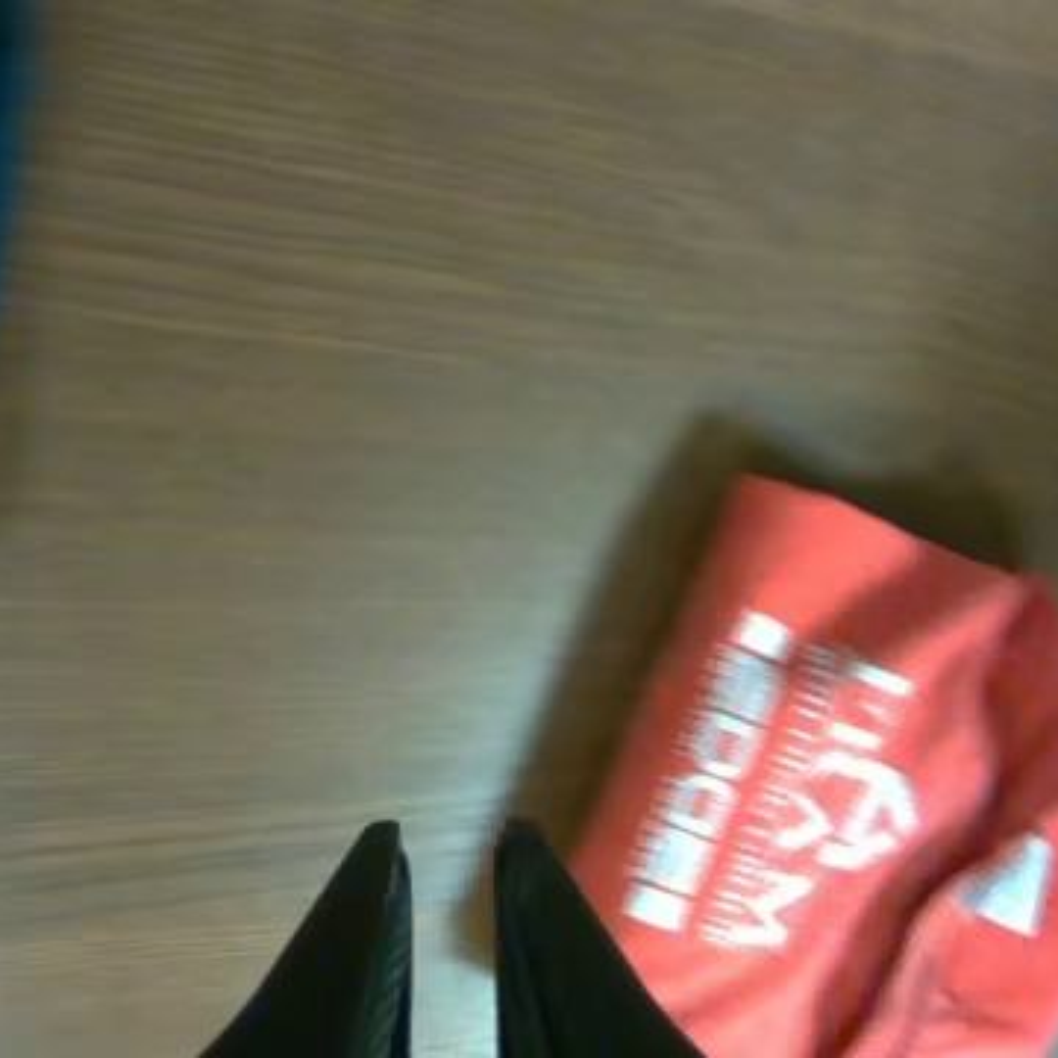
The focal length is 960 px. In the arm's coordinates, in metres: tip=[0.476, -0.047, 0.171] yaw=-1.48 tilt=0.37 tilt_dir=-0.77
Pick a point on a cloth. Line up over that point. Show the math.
Cloth: pixel (891, 806)
Where the gripper would land: (274, 514)
Gap right in the picture ≈ 0.202 m
Gap up in the picture ≈ -0.108 m
Picture right, in the arm's axes = (cos(yaw), sin(yaw)) = (cos(-1.48), sin(-1.48)) = (0.091, -0.996)
Picture up, in the arm's axes = (-sin(yaw), cos(yaw)) = (0.996, 0.091)
Move = gap right * picture right + gap up * picture up = 0.202 * (0.091, -0.996) + (-0.108) * (0.996, 0.091) = (-0.089, -0.211) m
Target = tip + move = (0.476, -0.047) + (-0.089, -0.211) = (0.387, -0.258) m
Length of the move = sqrt((-0.089)^2 + (-0.211)^2) = 0.229 m
Lined up already (within 0.02 m)? 0.229 >= 0.02, so no
